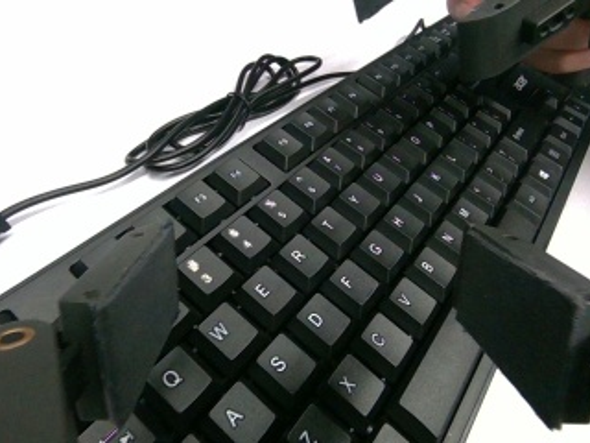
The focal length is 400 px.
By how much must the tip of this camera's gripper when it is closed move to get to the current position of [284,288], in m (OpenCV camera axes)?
(-0.010, 0.015, 0.017)

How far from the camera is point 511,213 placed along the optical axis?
0.593 feet

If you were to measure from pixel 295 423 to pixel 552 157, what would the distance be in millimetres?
196

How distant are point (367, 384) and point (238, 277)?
5.1 cm

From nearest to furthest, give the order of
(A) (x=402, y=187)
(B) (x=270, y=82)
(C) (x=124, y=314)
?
(C) (x=124, y=314) < (A) (x=402, y=187) < (B) (x=270, y=82)

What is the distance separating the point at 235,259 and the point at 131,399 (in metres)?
0.069

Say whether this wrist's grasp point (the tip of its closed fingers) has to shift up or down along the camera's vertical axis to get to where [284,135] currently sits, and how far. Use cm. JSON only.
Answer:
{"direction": "up", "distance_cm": 4.4}

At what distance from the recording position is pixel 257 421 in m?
0.105

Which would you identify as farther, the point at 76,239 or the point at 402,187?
the point at 402,187

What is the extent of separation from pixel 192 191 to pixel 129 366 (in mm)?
84

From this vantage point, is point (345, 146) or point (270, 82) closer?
point (345, 146)

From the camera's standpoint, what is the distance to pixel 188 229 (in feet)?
0.450

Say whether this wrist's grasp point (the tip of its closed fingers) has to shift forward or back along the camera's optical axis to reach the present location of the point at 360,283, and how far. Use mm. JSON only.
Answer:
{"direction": "forward", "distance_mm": 26}

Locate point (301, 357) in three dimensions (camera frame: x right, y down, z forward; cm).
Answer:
(0.2, 4.0, 11.8)

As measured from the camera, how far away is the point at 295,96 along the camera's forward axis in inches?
9.17

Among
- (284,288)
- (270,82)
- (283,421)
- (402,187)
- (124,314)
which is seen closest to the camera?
(124,314)

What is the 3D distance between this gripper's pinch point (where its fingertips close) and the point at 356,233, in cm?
4.4

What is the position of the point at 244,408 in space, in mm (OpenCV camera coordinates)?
(-14, 50, 106)

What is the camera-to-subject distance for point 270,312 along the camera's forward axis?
0.407 ft

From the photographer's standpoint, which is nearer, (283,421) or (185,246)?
(283,421)

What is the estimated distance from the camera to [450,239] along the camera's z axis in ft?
0.530

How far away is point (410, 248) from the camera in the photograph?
15.6 cm

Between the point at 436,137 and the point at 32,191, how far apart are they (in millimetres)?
185

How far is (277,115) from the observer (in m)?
0.219

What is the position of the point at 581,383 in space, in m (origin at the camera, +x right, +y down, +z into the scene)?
(0.046, 0.026, 0.065)

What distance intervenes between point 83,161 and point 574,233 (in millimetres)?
241

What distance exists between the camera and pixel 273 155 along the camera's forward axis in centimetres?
16.8
